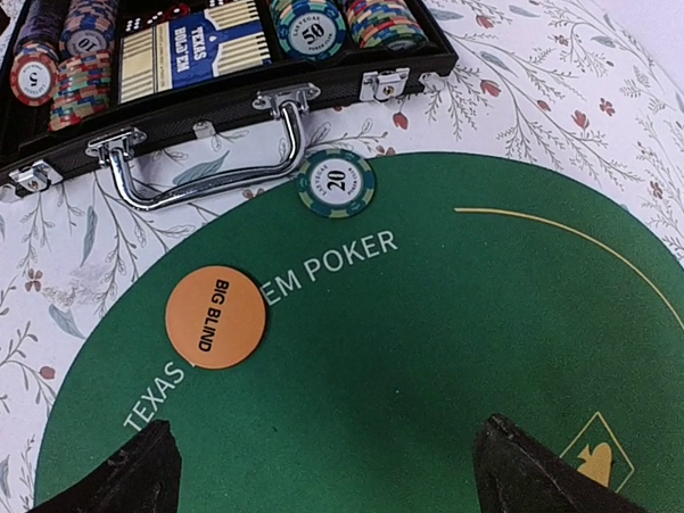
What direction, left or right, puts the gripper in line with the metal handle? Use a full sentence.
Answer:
To center on the metal handle, the arm must translate left.
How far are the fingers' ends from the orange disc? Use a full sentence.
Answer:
The distance from the fingertips to the orange disc is 9.8 cm.
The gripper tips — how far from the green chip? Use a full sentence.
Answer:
The distance from the fingertips to the green chip is 13.3 cm.
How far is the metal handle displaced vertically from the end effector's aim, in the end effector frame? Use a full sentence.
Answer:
In the wrist camera image, the vertical offset of the metal handle from the gripper's pointing line is 3.6 cm up.
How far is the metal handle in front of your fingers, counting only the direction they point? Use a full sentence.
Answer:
The forward offset of the metal handle from the gripper's fingertips along the gripper's axis is 12.6 cm.
